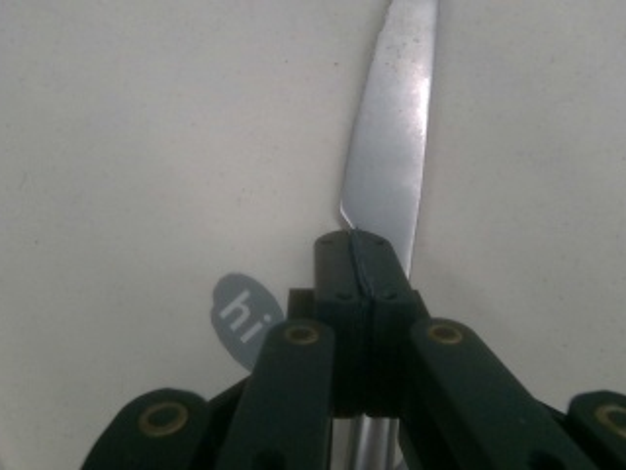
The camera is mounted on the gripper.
Query: What is the distance between the surface at (335, 220) and the surface at (607, 241), measured point to point? Answer in cm. A rough figure will do. Don't use digits.
Result: eight centimetres
Query: Which is closest to the camera between the surface at (607, 241) and the surface at (357, 312)?
Result: the surface at (357, 312)
Query: Find the distance between the surface at (439, 261) and the surface at (280, 26). Answer in cm. A rough figure will do. Don't use digits.
Result: eight centimetres
Query: Find the real distance, not the image one, between the surface at (357, 312) and the surface at (202, 110). Answer in cm. A rough figure will do. Don't use digits.
Result: eight centimetres
Query: What's the distance to the surface at (280, 26) from the camera position? Answer in cm. A rough figure will do. Don't use digits.
Result: thirteen centimetres
Query: camera to the surface at (335, 220) distance pls
Answer in cm. A rough figure will do. Don't use digits.
Result: twelve centimetres
Query: Camera-to-surface at (280, 87) range? Answer in cm. A rough figure will do. Don't use digits.
Result: twelve centimetres
Query: Estimate the camera's range to the surface at (439, 261). Answer in cm. A rough figure will do. Don't use digits.
Result: twelve centimetres
